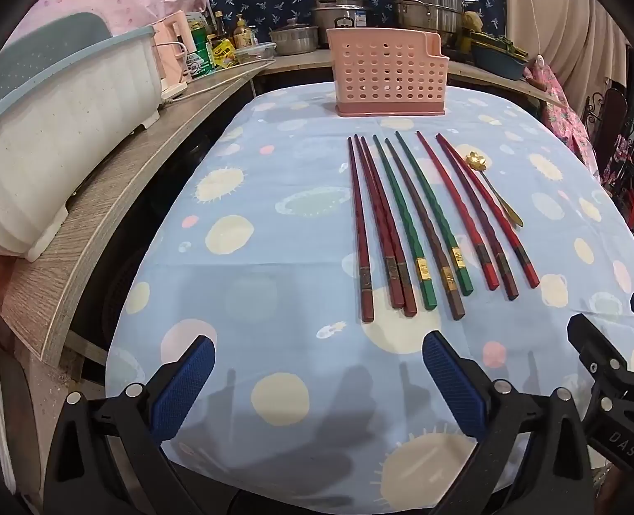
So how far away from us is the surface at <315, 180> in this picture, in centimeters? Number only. 25.5
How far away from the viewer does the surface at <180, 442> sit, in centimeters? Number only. 11.6
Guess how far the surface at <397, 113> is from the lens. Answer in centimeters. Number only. 34.1
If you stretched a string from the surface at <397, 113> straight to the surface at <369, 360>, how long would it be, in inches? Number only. 14.3
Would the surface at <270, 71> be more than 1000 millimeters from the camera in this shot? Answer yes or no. no
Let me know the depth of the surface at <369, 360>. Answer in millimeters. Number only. 144
